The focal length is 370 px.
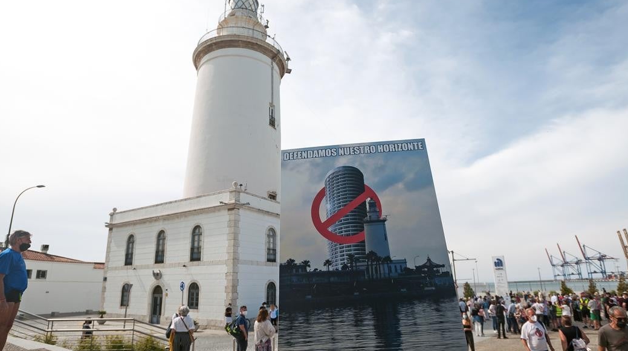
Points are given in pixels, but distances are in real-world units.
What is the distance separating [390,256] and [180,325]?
5706 mm

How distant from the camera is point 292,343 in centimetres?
442

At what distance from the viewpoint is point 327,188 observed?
5.09 meters

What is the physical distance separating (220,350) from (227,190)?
9071 millimetres

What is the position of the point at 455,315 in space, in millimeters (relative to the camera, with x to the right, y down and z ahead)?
(1738, 1728, 4493)

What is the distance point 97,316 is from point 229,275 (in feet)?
46.7

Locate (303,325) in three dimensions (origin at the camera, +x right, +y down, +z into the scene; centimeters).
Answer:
(-14, 187, 456)

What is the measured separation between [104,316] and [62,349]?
17890 mm

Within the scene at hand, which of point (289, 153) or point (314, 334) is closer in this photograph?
point (314, 334)

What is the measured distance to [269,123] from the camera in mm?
25787

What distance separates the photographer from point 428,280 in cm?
462

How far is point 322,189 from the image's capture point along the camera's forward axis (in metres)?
5.09

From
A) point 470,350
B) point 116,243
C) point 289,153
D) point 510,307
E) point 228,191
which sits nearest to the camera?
point 289,153

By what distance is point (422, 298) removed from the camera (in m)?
4.57

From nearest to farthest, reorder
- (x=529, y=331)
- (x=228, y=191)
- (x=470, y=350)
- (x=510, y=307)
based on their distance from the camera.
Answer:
(x=529, y=331)
(x=470, y=350)
(x=510, y=307)
(x=228, y=191)

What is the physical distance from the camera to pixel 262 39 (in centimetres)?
2719

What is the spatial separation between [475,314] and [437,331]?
14.0 meters

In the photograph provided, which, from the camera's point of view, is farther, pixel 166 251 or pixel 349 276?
pixel 166 251

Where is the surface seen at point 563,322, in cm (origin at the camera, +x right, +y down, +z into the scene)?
(436, 258, 640)

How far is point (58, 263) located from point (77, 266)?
164cm

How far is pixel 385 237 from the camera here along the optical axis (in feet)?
15.9

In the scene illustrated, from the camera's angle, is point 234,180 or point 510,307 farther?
point 234,180

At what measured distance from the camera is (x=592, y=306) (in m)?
15.9
